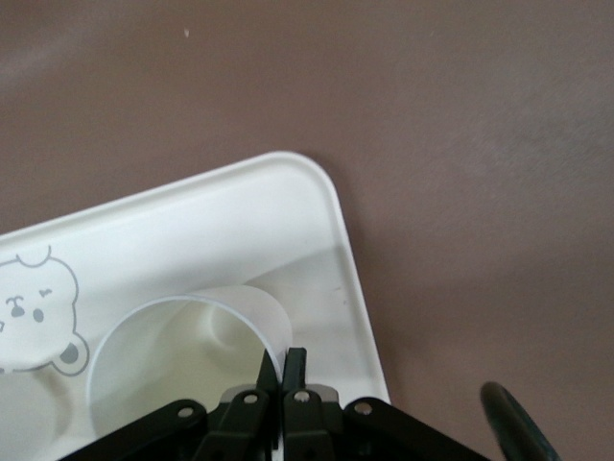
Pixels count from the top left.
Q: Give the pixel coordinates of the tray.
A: x=193, y=231
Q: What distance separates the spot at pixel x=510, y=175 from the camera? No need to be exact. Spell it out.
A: Twenty centimetres
